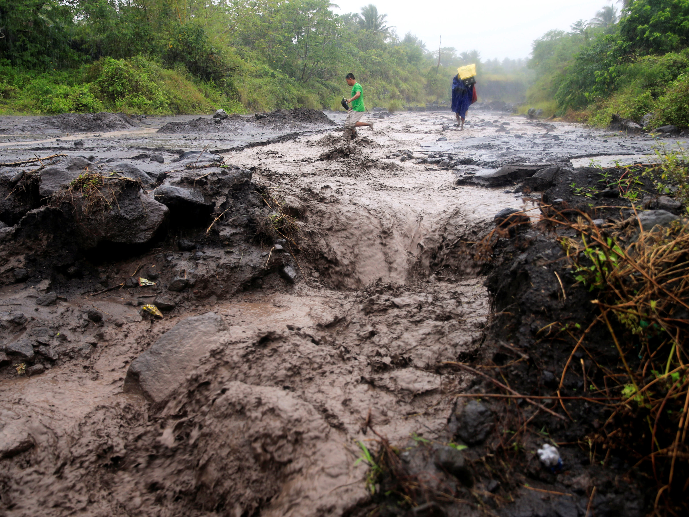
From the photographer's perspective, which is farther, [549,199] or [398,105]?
[398,105]

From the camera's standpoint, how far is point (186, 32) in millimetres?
17478

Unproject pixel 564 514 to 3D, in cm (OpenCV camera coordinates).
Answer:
(83, 97, 151)

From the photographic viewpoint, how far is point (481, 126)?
15.6 meters

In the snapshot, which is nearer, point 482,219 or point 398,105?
point 482,219

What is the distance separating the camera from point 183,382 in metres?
2.30

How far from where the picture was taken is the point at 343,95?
28.5 m

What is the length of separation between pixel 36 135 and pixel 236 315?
830 cm

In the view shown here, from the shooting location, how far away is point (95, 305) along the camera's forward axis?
3216 mm

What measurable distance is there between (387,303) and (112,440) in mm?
2009

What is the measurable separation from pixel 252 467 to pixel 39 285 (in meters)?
2.65

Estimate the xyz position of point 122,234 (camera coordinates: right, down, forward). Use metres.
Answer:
(-1.92, -0.21, 3.39)

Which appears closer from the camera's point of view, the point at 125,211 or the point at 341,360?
the point at 341,360

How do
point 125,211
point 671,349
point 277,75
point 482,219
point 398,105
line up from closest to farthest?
1. point 671,349
2. point 125,211
3. point 482,219
4. point 277,75
5. point 398,105

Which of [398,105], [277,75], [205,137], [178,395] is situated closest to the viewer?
[178,395]

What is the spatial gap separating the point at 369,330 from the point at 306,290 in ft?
3.53

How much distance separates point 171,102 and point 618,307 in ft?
53.6

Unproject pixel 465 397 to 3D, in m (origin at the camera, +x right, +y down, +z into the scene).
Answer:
(0.57, 0.66, 1.89)

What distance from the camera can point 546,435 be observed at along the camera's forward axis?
1698mm

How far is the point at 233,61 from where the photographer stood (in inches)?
756

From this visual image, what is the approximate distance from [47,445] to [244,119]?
520 inches

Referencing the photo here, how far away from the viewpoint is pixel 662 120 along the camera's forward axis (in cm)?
1000

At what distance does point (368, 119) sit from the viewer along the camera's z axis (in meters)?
18.6
